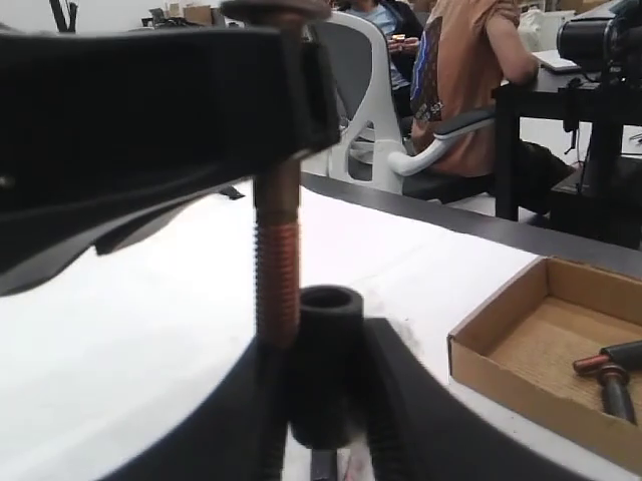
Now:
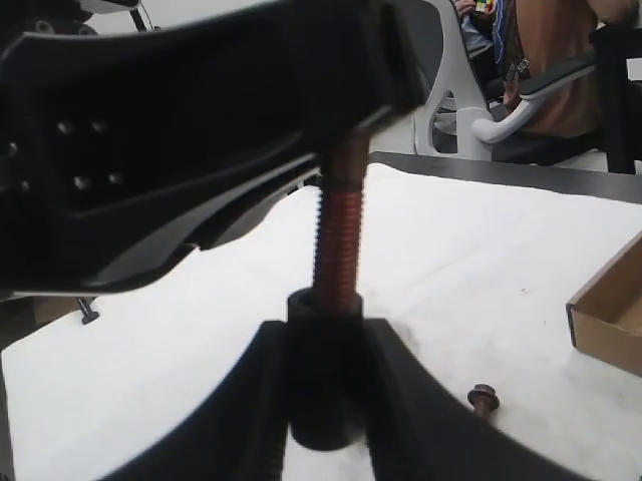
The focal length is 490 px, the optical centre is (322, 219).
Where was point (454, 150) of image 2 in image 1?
[369, 178]
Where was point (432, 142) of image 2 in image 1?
[348, 168]
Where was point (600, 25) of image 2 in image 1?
[504, 82]
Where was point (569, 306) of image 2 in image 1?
[449, 337]
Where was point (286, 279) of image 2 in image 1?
[185, 288]
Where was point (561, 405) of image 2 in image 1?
hidden
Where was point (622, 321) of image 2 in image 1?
[494, 354]
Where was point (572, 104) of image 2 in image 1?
[474, 150]
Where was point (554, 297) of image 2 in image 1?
[434, 327]
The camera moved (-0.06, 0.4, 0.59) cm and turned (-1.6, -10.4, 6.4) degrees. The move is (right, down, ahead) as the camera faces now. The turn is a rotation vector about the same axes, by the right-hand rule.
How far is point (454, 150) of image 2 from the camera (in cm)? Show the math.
Match in image 1: (369, 178)
Lens distortion: small
With the camera's turn undone = (369, 178) rotated by (1.6, 10.4, -6.4) degrees = (456, 152)
Parallax in x = 456 − 454 = 2 px, too small to triangulate
Depth ≈ 164.5 cm
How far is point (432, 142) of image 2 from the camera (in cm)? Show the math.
Match in image 1: (348, 168)
Lens distortion: small
With the camera's turn undone = (348, 168) rotated by (1.6, 10.4, -6.4) degrees = (432, 145)
Parallax in y = 145 − 142 = 3 px, too small to triangulate
Depth ≈ 169.5 cm
